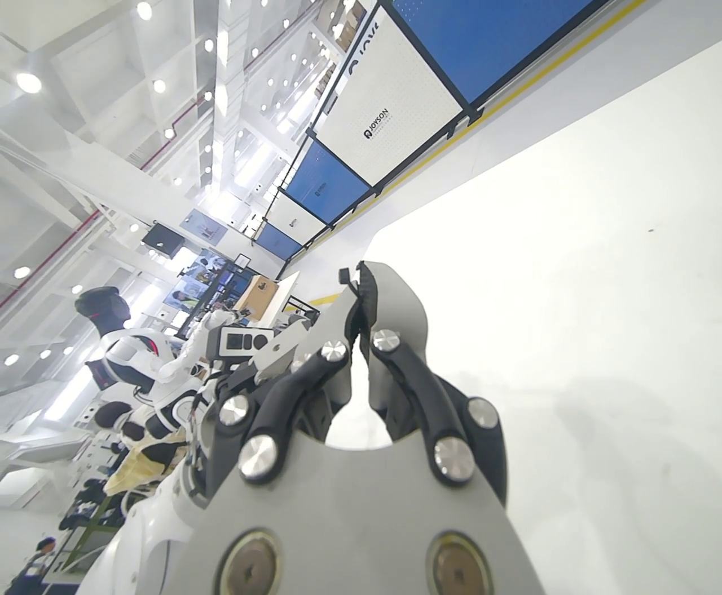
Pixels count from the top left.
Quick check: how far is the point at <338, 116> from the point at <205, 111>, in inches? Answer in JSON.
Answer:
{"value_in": 171.2}
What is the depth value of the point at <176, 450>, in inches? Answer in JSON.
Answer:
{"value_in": 85.5}
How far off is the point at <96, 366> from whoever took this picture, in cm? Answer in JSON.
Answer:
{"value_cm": 122.7}
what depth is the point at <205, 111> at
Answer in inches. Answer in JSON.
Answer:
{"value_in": 201.9}
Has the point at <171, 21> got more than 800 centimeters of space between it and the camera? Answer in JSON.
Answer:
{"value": false}
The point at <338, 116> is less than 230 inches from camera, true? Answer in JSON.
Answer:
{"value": true}
